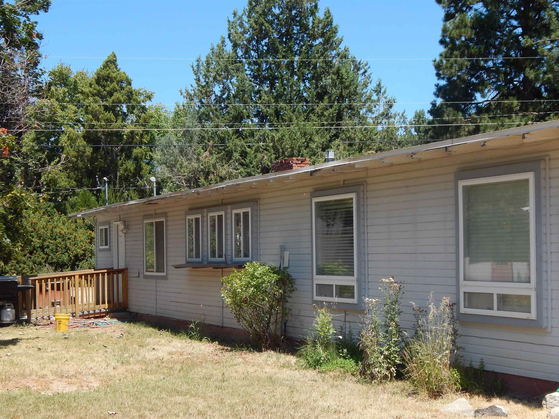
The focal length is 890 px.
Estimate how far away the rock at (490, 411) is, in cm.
820.0
